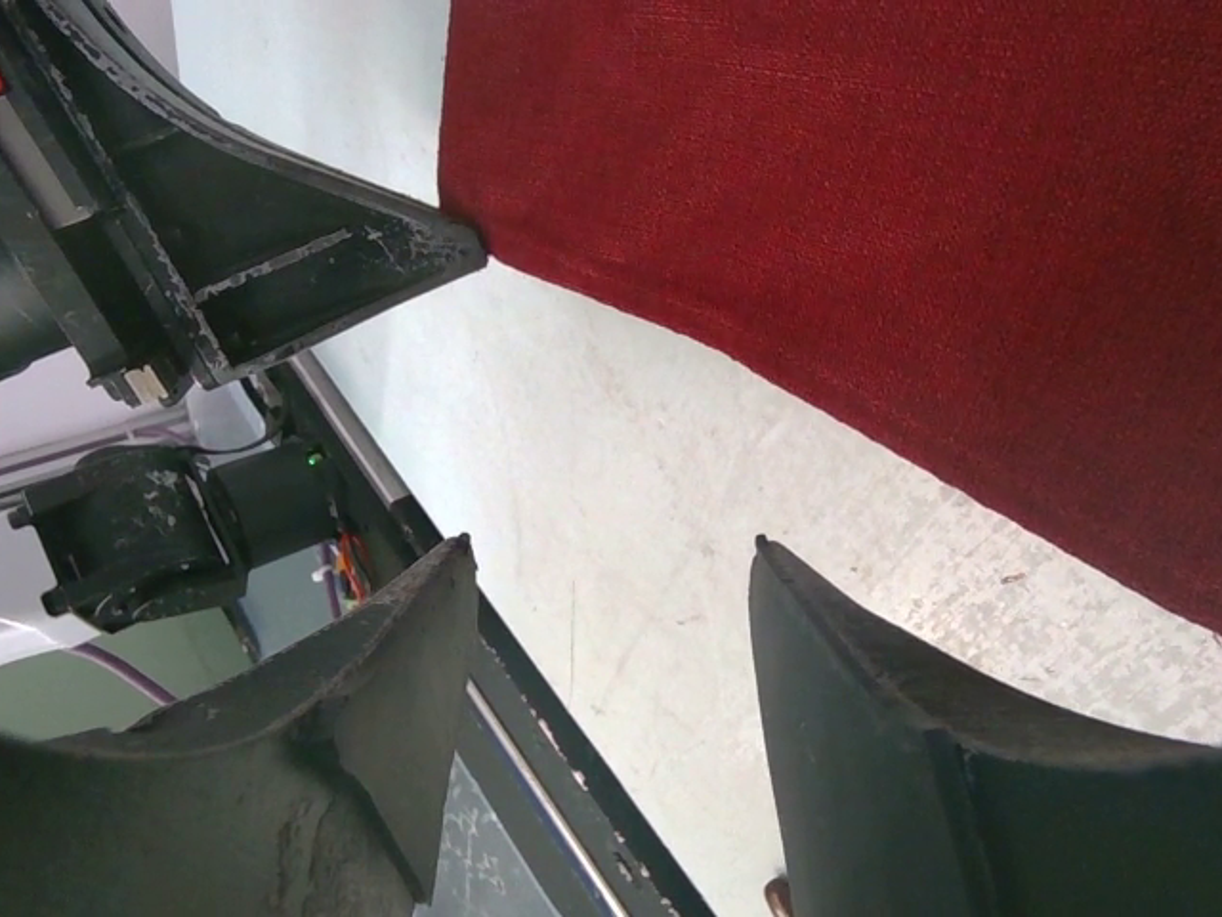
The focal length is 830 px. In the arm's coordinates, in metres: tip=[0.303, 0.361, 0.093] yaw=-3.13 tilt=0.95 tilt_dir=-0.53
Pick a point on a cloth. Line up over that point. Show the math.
Cloth: pixel (1032, 220)
Going straight down, the gripper lands at: (859, 439)
Gap right in the picture ≈ 0.030 m
Gap up in the picture ≈ 0.055 m
Picture right, in the arm's axes = (cos(yaw), sin(yaw)) = (cos(-3.13), sin(-3.13)) = (-1.000, -0.012)
Picture up, in the arm's axes = (-sin(yaw), cos(yaw)) = (0.012, -1.000)
Move = gap right · picture right + gap up · picture up = 0.030 · (-1.000, -0.012) + 0.055 · (0.012, -1.000) = (-0.029, -0.055) m
Goal = tip + move = (0.303, 0.361) + (-0.029, -0.055) = (0.274, 0.306) m
Distance to move = √((-0.029)² + (-0.055)²) = 0.062 m
Lined up before the move (within 0.02 m)? 0.062 ≥ 0.02, so no
